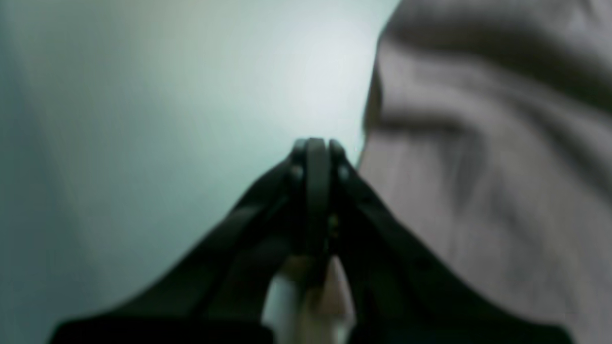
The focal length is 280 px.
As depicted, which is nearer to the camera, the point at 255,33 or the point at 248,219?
the point at 248,219

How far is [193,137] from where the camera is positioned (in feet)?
0.33

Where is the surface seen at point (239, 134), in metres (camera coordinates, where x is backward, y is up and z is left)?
(-0.103, 0.014, 0.025)

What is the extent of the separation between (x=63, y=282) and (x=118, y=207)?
30mm

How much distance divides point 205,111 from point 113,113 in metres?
0.03

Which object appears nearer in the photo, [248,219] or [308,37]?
[248,219]

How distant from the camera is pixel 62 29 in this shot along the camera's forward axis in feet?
0.32

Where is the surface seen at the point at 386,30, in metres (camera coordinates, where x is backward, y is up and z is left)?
(-0.115, 0.059, -0.034)

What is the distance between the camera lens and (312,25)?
109 mm

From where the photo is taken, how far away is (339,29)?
0.363ft

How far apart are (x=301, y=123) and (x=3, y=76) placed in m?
0.10

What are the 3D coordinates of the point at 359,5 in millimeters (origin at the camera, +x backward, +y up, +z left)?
(-113, 68, -22)

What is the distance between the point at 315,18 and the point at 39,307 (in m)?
0.14

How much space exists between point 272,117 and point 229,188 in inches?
1.21

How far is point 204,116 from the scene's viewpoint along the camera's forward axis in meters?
0.10

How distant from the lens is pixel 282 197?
0.09 m

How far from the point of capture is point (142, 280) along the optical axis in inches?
3.79

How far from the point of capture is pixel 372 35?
114 millimetres

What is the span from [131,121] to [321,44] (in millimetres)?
76

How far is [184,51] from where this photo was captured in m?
0.10
